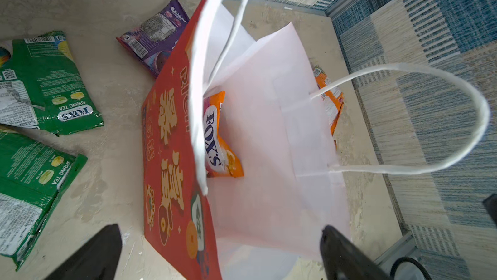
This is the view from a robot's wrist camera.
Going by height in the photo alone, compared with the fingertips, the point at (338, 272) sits lower.
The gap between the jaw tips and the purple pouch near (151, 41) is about 0.381 metres.
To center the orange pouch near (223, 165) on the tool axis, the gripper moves 0.008 metres to the right and 0.099 metres down.
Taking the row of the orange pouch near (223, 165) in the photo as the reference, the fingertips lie below it.
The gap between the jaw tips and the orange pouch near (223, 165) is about 0.198 metres.
